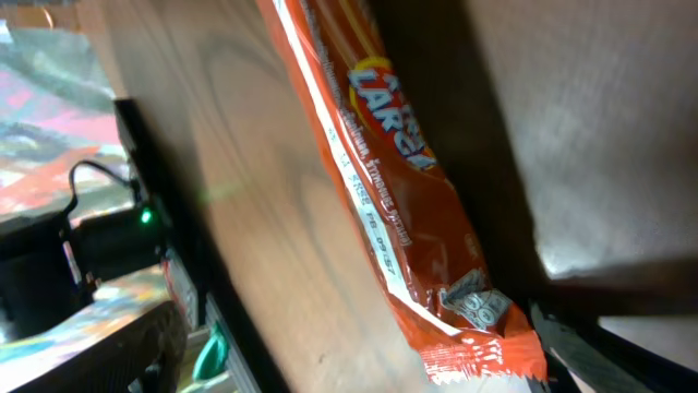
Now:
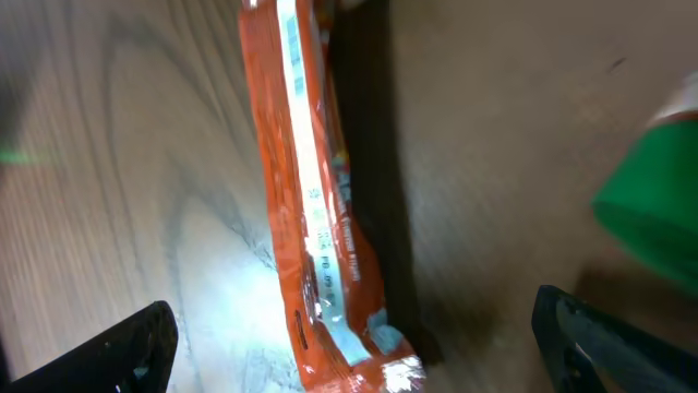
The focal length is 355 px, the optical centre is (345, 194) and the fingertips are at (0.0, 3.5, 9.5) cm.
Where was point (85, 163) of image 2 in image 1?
[235, 179]
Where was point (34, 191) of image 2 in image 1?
[226, 216]
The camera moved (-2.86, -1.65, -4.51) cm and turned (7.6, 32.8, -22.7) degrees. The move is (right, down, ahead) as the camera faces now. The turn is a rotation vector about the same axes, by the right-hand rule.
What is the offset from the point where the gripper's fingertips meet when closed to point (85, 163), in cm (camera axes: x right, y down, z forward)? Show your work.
Match in image 1: (235, 179)
Lens distortion: small
Corrected for the turn = (235, 179) rotated by (-7.6, -32.8, 22.7) degrees = (-54, 117)
Disparity in x = -54 - 85 = -139 px
Pixels from centre = -54 - 345 = -399 px
Depth = (focal length × move right - pixels from centre × move ahead) / disparity = (355 × (-2.86) - (-399) × (-4.51)) / (-139) = (-1015.3 - 1799.49) / (-139) = -2814.79 / (-139) = 20.3 cm
Right of the camera ≈ -15.1 cm
Down from the camera ≈ -1.8 cm
From the fingertips = (right, down, depth) - fingertips = (-15.1, -1.8, 20.3) - (0.0, 3.5, 9.5) = (-15.1, -5.3, 10.8) cm
Between the fingers? no
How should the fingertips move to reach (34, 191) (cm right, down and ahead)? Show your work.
Match in image 1: (226, 216)
Lens distortion: small
Corrected for the turn = (226, 216) rotated by (-7.6, -32.8, 22.7) degrees = (-106, 159)
Disparity in x = -106 - 34 = -140 px
Pixels from centre = -106 - 345 = -451 px
Depth = (focal length × move right - pixels from centre × move ahead) / disparity = (355 × (-2.86) - (-451) × (-4.51)) / (-140) = (-1015.3 - 2034.01) / (-140) = -3049.31 / (-140) = 21.8 cm
Right of the camera ≈ -19.4 cm
Down from the camera ≈ -0.2 cm
From the fingertips = (right, down, depth) - fingertips = (-19.4, -0.2, 21.8) - (0.0, 3.5, 9.5) = (-19.4, -3.7, 12.3) cm
Between the fingers? no
